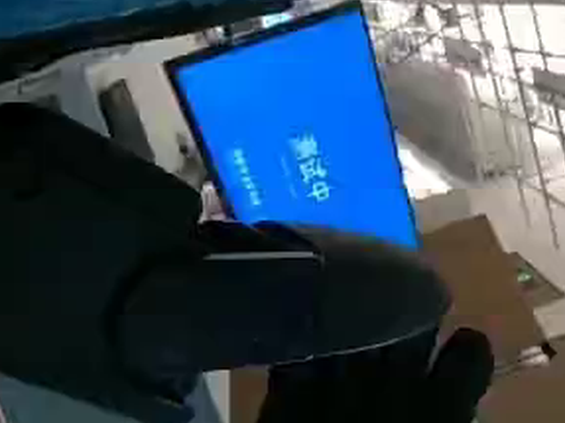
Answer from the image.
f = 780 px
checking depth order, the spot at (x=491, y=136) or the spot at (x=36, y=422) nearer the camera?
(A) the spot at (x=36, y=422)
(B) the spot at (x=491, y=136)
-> (A)
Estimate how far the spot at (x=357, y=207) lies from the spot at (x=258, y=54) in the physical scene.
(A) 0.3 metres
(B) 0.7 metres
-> (A)
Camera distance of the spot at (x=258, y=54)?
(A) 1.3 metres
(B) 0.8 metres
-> (A)
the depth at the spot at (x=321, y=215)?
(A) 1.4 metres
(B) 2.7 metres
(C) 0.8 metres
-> (A)
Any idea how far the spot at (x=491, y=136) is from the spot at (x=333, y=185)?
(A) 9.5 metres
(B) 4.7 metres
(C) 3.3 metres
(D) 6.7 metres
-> (B)
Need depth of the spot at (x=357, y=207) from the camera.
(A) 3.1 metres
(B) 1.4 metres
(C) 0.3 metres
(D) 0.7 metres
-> (B)
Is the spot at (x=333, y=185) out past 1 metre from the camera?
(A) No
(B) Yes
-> (B)
